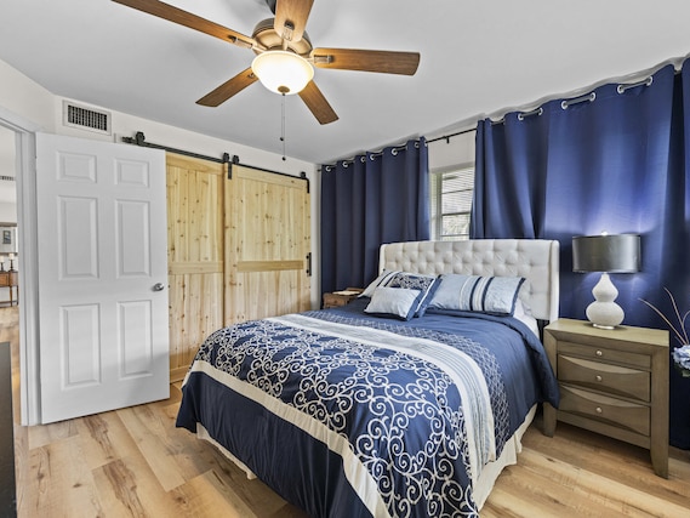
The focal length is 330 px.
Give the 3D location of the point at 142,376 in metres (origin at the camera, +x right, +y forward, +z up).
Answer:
(-1.67, 2.82, -0.98)

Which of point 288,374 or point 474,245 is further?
point 474,245

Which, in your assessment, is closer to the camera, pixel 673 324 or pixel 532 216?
pixel 673 324

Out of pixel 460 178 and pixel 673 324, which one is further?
pixel 460 178

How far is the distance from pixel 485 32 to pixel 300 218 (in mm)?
2965

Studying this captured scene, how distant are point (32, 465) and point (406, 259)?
3054mm

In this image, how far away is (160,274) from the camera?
2.92 metres

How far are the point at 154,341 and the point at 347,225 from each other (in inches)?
94.7

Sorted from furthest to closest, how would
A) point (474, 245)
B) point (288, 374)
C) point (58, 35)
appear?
point (474, 245) > point (58, 35) > point (288, 374)

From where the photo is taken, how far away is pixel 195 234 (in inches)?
135

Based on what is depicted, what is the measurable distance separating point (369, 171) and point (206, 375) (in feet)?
9.13

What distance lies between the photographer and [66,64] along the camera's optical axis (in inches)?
88.2

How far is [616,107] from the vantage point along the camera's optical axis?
2.24 metres

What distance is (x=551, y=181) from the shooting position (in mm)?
2511

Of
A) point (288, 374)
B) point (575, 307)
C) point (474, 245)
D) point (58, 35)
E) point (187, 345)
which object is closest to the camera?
point (288, 374)

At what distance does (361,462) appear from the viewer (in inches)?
42.7

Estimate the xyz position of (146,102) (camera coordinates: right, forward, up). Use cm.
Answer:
(-162, 277, 128)

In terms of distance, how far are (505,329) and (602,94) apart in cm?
185

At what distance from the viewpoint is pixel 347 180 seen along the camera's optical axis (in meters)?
4.20

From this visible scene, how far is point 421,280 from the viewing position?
2651 mm

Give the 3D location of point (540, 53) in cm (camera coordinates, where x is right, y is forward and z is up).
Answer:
(120, 198, 126)

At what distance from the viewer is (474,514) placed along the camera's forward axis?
3.67 ft

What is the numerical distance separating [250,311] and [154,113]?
2.15 m
